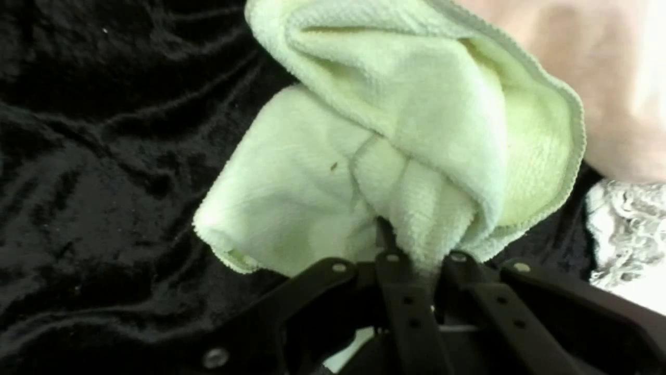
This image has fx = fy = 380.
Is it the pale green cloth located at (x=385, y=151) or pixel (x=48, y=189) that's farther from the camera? pixel (x=48, y=189)
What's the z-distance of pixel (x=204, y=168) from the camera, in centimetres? 21.5 centimetres
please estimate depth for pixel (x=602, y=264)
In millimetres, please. 266 millimetres
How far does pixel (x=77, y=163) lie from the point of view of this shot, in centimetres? 20.3 centimetres
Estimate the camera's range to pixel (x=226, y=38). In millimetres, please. 203 millimetres
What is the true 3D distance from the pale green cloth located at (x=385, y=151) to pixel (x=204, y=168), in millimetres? 113 millimetres
